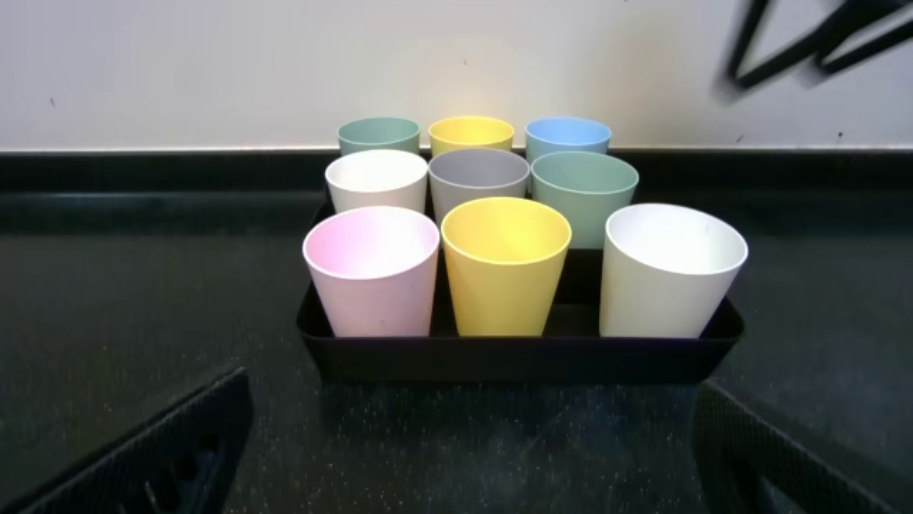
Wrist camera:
Viewed from the camera, which direction does the pink cup @ (368, 249) move if it trades places with the yellow cup @ (505, 234): left or right? -> right
Which way should I push the yellow cup @ (505, 234) to get it closer to the pink cup @ (368, 249): right or left, from the camera's view? -> left
Panning which way, right or left, would carry the white cup @ (676, 254) out of view before it ever reaches the centre? -> left
If the white cup @ (676, 254) swapped spots with whatever lies at the centre of the frame, would the centre item head left or right? -> right
